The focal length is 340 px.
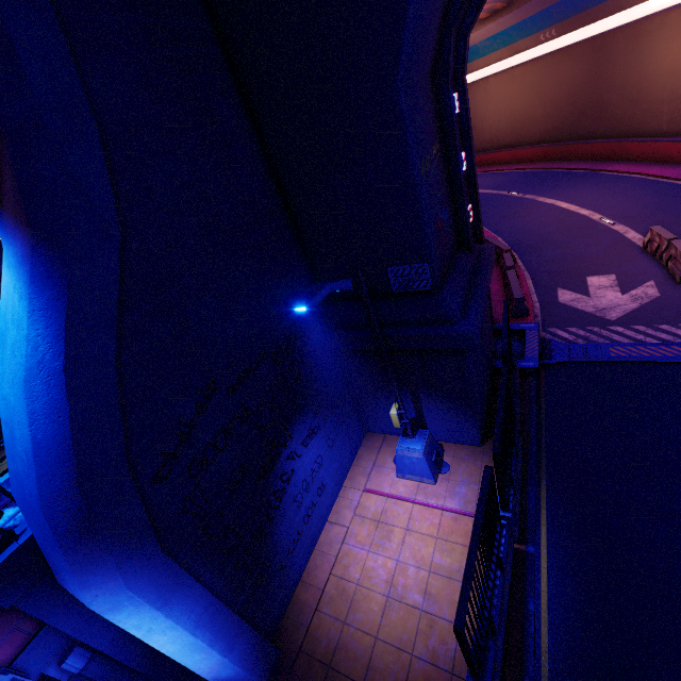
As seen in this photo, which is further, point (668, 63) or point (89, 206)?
point (668, 63)

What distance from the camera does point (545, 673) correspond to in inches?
218

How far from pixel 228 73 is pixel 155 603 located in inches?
340

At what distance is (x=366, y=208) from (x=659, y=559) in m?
8.55

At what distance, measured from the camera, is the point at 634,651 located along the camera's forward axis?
5.42m

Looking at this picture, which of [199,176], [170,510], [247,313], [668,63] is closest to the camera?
[170,510]

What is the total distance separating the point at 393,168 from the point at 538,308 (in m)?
10.2

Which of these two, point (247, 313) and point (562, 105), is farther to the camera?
point (562, 105)

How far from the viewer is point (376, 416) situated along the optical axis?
10.1 meters

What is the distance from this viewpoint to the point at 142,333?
4836 millimetres

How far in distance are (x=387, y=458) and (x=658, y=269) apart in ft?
42.0

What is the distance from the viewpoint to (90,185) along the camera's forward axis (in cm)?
404

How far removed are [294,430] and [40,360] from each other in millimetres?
4891

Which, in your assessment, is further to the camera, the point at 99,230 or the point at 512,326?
the point at 512,326

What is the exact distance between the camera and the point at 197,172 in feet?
18.6

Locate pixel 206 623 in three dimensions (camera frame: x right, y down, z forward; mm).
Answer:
(-2073, 4385, 5285)

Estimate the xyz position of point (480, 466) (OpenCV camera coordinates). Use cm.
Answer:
(354, 319, 861)

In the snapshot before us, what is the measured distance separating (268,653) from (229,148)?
31.0 feet

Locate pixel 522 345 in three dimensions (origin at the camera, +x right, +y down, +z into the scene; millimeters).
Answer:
(6281, 165, 11719)

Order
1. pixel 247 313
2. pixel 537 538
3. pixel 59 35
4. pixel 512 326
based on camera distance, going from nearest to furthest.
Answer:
1. pixel 59 35
2. pixel 247 313
3. pixel 537 538
4. pixel 512 326

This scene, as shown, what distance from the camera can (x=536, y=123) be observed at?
2989 centimetres

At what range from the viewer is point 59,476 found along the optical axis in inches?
151

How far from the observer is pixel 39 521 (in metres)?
4.02
